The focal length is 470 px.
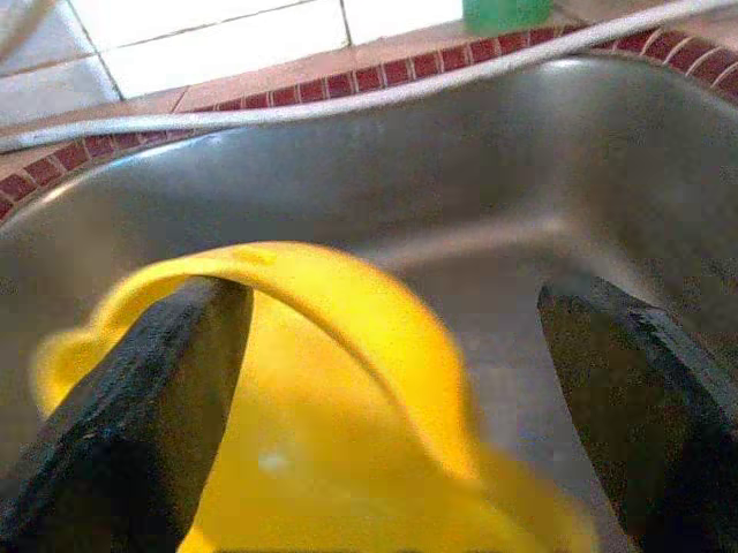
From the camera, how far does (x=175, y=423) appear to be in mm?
66

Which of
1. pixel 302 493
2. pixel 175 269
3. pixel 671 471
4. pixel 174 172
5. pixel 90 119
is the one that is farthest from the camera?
pixel 90 119

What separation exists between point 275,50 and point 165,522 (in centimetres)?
34.9

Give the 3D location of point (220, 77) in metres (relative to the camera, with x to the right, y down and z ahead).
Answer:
(-0.111, -0.148, 0.354)

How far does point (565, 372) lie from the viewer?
90 millimetres

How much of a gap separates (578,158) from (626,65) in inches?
2.31

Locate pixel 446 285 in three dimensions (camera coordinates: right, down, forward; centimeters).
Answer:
(5.8, 1.1, 32.9)

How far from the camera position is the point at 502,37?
29.0 cm

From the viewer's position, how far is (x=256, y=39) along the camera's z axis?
34.3cm

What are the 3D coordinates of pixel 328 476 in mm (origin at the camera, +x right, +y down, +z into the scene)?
(-12, 65, 144)

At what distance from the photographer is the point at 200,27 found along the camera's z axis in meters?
0.34

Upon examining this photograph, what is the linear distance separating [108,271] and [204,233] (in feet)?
0.22

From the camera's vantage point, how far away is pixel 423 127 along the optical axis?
29.2 centimetres

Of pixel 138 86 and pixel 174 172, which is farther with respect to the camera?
pixel 138 86

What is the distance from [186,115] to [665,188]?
290mm

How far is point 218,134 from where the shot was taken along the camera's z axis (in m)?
0.29

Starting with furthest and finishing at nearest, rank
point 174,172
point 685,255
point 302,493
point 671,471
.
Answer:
1. point 174,172
2. point 685,255
3. point 302,493
4. point 671,471

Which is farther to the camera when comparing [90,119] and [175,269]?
[90,119]

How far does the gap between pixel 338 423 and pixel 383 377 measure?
58 mm

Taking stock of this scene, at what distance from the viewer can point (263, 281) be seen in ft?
0.30

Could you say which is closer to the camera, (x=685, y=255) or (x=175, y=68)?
(x=685, y=255)

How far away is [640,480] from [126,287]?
10.2 cm

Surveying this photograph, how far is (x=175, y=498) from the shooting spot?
0.218 feet
